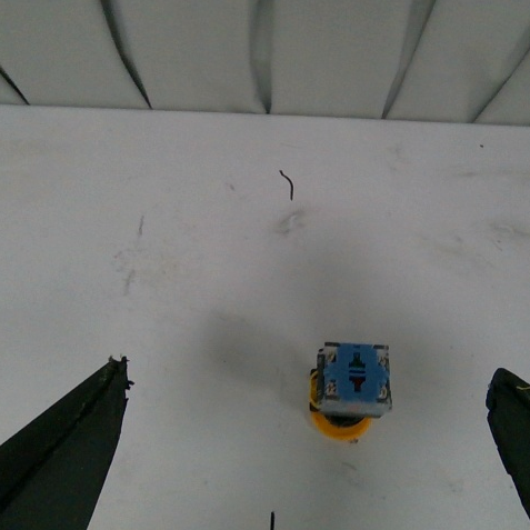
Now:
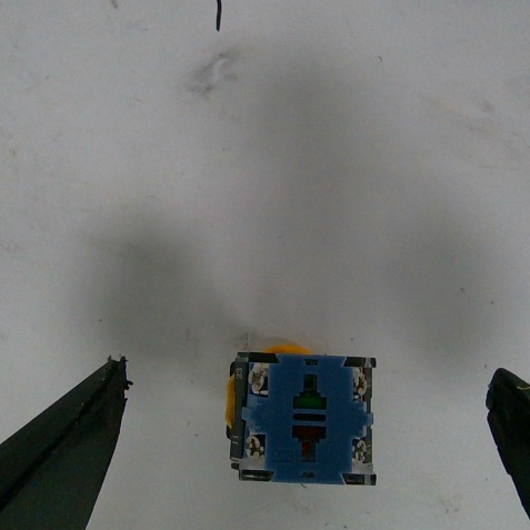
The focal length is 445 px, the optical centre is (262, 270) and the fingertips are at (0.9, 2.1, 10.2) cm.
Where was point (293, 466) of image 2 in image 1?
[350, 393]
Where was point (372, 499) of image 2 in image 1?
[401, 479]
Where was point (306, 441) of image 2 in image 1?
[356, 383]
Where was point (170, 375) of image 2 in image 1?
[266, 395]
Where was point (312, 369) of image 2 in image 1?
[357, 349]
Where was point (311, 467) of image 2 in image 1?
[359, 394]
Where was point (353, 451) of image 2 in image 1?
[380, 389]
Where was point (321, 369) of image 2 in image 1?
[362, 350]
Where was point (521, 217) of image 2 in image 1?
[487, 303]
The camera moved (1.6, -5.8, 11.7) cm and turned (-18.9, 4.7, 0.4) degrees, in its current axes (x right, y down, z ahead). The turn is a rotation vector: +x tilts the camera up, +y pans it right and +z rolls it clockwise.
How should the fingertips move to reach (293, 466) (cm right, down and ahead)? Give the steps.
Same point in image 1: (350, 393)
Lens distortion: small
Corrected for the turn = (350, 393) rotated by (18.9, -4.7, -0.4) degrees = (310, 242)
Disparity in y = 242 − 466 = -224 px
Pixels from centre = 242 − 270 = -28 px
Depth = (focal length × move down − pixels from centre × move ahead) ÷ disparity = (445 × (-5.8) − (-28) × 11.7) ÷ (-224) = (-2581 − (-327.6)) ÷ (-224) = -2253.4 ÷ (-224) = 10.1 cm
Right of the camera = (x − centre x) × depth ÷ focal length = (293 − 262) × 10.1 ÷ 445 = 0.7 cm
Down from the camera = (y − centre y) × depth ÷ focal length = (466 − 270) × 10.1 ÷ 445 = 4.4 cm
From the fingertips = (right, down, depth) − fingertips = (0.7, 4.4, 10.1) − (0.9, 2.1, 10.2) = (-0.2, 2.3, -0.1) cm
If I closed now, would that point be between the fingertips? no
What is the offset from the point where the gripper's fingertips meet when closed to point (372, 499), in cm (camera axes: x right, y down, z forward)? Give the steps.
Same point in image 1: (401, 479)
Lens distortion: small
Corrected for the turn = (401, 479) rotated by (18.9, -4.7, -0.4) degrees = (352, 316)
Disparity in y = 316 − 499 = -183 px
Pixels from centre = 316 − 270 = 46 px
Depth = (focal length × move down − pixels from centre × move ahead) ÷ disparity = (445 × (-5.8) − 46 × 11.7) ÷ (-183) = (-2581 − 538.2) ÷ (-183) = -3119.2 ÷ (-183) = 17.0 cm
Right of the camera = (x − centre x) × depth ÷ focal length = (372 − 262) × 17.0 ÷ 445 = 4.2 cm
Down from the camera = (y − centre y) × depth ÷ focal length = (499 − 270) × 17.0 ÷ 445 = 8.7 cm
From the fingertips = (right, down, depth) − fingertips = (4.2, 8.7, 17.0) − (0.9, 2.1, 10.2) = (3.3, 6.6, 6.8) cm
If I closed now, would that point be between the fingertips? no
